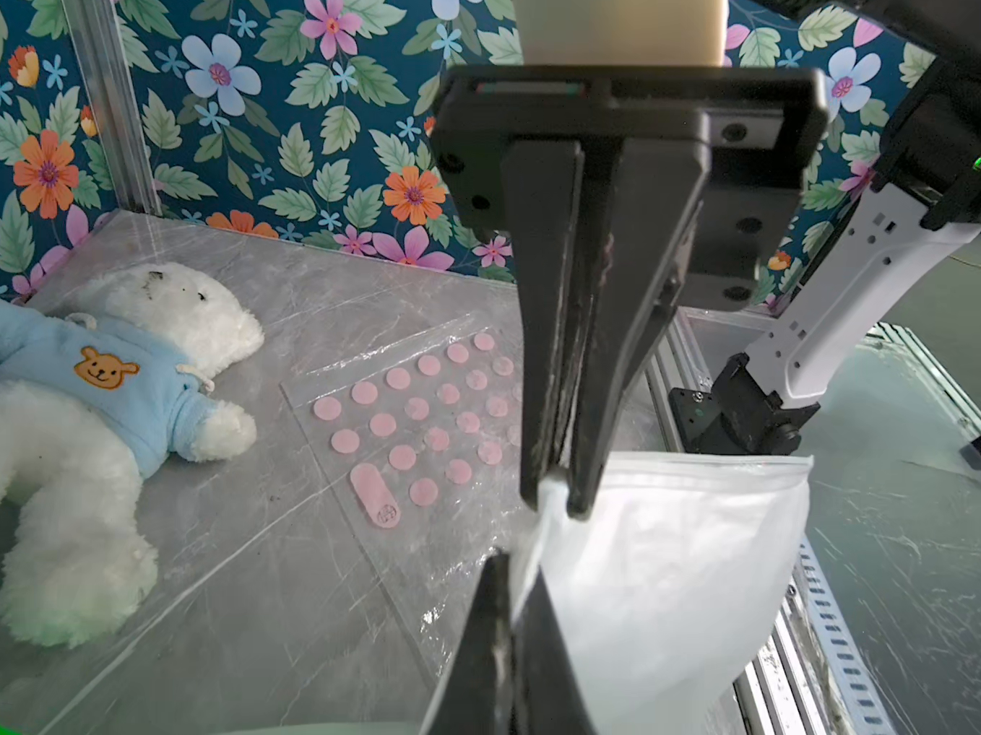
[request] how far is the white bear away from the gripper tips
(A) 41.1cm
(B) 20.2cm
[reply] (A)
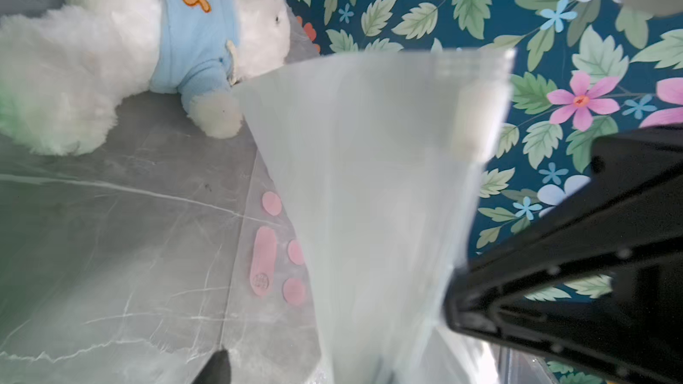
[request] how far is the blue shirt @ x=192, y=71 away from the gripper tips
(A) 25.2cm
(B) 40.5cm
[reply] (A)
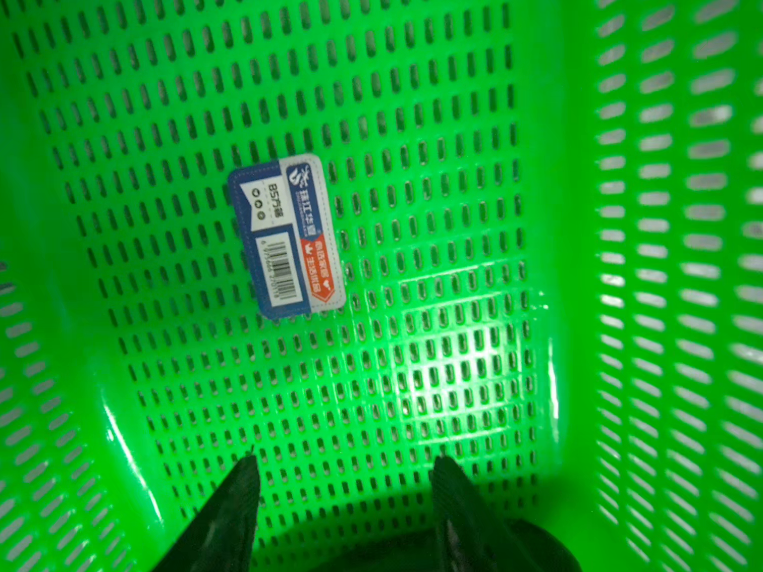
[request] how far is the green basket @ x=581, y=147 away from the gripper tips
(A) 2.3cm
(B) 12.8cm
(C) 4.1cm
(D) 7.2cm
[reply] (B)
